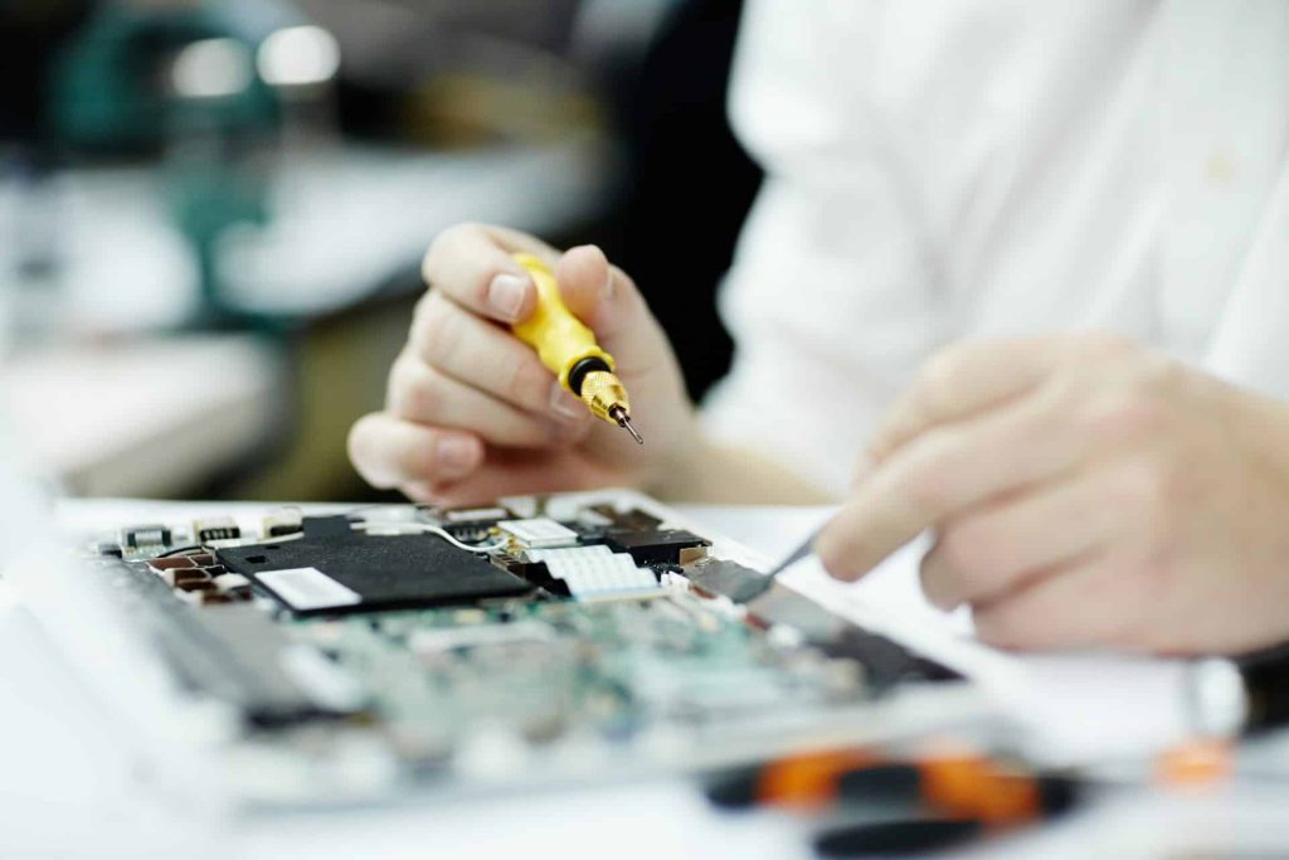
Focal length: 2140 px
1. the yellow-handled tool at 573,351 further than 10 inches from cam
Yes.
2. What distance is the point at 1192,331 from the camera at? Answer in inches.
Approx. 24.6 inches.
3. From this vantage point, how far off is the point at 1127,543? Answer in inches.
Approx. 16.5 inches.
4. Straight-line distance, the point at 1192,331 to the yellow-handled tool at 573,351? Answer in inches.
Approx. 8.2 inches.
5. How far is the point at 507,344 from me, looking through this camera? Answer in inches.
Approx. 21.8 inches.
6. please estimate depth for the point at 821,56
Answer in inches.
Approx. 30.0 inches.
